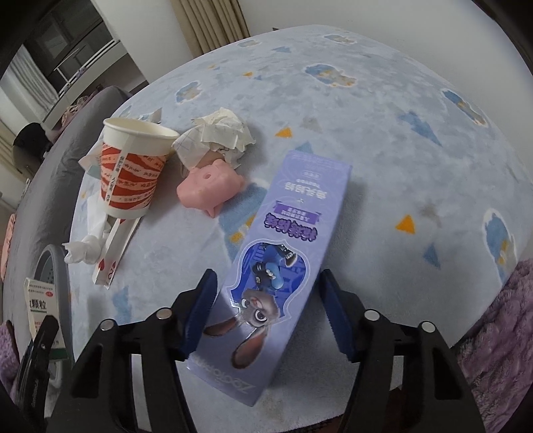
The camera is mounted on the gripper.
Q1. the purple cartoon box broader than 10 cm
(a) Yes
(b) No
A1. (b)

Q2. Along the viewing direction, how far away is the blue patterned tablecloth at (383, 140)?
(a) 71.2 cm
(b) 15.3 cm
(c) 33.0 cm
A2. (b)

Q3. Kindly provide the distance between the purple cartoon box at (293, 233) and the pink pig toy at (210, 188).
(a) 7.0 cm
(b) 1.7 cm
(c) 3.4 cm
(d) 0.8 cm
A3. (a)

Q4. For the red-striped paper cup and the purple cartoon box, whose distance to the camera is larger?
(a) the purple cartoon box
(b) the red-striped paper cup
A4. (b)

